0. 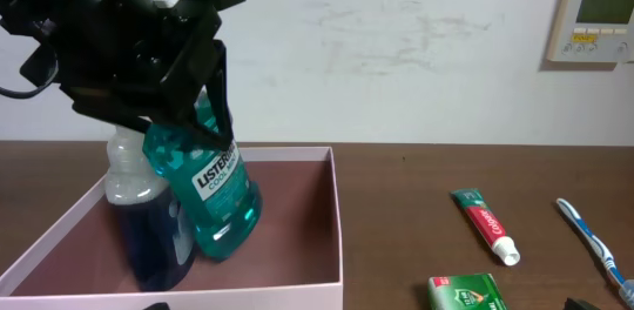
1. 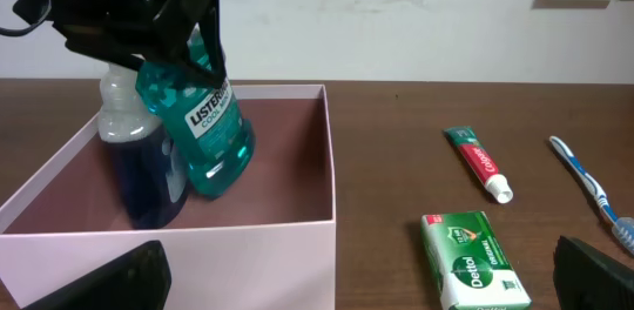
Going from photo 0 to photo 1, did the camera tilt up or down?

Down

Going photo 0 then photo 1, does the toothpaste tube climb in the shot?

Yes

